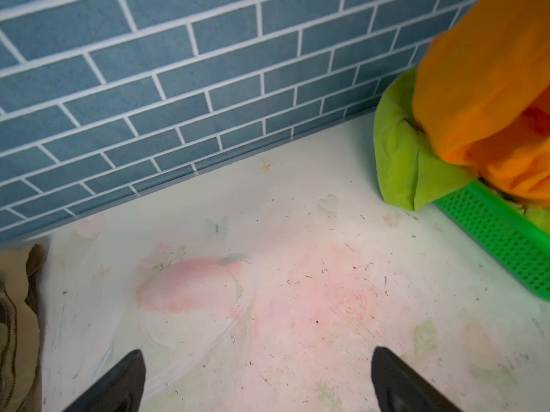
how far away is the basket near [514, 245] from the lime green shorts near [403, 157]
Approx. 17 centimeters
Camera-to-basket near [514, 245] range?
Approx. 31 centimeters
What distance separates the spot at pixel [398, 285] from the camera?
Approx. 34 centimeters
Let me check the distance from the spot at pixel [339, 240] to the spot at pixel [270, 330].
Approx. 17 centimeters
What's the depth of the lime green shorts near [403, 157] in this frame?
Approx. 34 centimeters
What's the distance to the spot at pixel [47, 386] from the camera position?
Approx. 27 centimeters
